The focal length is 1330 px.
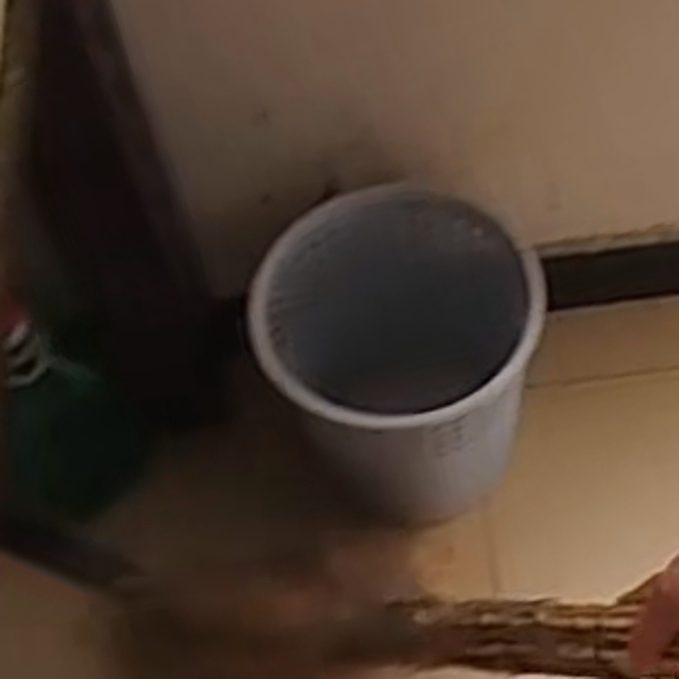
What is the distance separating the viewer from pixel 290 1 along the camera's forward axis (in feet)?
3.198

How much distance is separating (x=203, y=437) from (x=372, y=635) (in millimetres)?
255

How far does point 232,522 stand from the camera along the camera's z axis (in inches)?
45.63

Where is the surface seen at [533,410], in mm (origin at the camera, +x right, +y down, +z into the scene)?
(188, 69, 1275)

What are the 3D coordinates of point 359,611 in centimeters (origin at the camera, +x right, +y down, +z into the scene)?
(1.6, 20.5, 101.6)

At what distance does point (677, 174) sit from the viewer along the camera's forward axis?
1182 mm

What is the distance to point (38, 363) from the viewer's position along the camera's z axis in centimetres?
105.8

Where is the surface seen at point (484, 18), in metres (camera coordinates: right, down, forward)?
(0.113, -0.252, 1.025)

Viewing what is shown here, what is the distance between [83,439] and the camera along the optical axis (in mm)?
1098

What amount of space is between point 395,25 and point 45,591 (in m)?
0.537

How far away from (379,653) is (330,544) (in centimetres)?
20.6

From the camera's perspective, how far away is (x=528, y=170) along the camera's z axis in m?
1.165

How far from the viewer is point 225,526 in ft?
3.794

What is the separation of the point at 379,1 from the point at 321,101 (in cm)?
10.7

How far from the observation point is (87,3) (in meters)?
0.849

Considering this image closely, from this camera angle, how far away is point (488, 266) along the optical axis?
44.00 inches

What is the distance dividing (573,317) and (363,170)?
1.001 ft
